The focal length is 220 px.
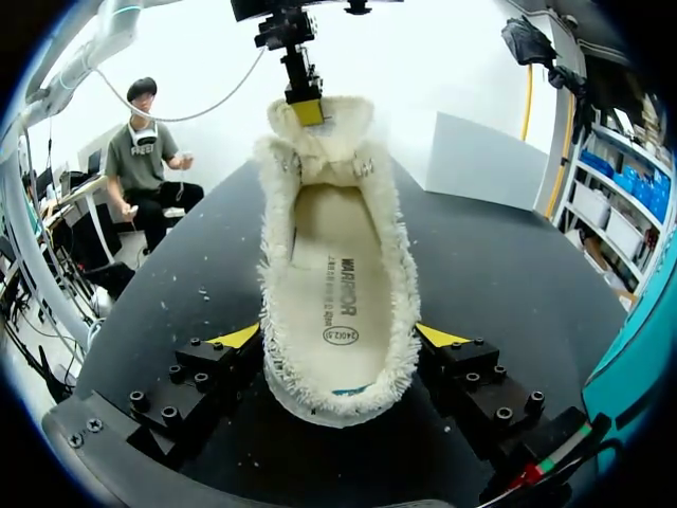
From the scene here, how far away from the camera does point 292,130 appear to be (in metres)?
0.14

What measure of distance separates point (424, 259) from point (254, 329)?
0.16m

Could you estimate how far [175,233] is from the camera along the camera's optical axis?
0.706 feet

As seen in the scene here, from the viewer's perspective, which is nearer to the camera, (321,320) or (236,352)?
(236,352)

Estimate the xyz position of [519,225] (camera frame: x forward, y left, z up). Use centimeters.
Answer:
(28.4, -30.4, 4.3)

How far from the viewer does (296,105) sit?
0.390 ft

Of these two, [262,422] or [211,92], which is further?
[211,92]

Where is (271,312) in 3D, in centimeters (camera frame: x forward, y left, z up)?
(8.6, 2.8, -2.5)

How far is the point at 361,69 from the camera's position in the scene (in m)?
1.12

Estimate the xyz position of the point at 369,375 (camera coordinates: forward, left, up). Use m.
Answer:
(0.084, -0.013, -0.052)

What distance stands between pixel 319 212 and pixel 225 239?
0.11 metres

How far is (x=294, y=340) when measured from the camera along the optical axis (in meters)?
0.10

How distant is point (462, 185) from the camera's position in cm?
34.7

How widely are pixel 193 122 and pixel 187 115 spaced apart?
7.8cm

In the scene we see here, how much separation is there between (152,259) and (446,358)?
0.846ft

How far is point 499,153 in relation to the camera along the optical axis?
11.81 inches

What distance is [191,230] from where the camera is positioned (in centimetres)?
22.1

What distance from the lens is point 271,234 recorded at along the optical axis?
105 mm

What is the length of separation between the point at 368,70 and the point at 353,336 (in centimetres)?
162.1

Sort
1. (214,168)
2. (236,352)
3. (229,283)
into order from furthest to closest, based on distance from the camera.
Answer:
(214,168) → (229,283) → (236,352)

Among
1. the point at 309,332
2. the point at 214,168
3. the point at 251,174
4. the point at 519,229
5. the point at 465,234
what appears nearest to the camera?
the point at 309,332

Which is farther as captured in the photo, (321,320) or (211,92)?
(211,92)

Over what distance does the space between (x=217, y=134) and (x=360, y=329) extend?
1.77m
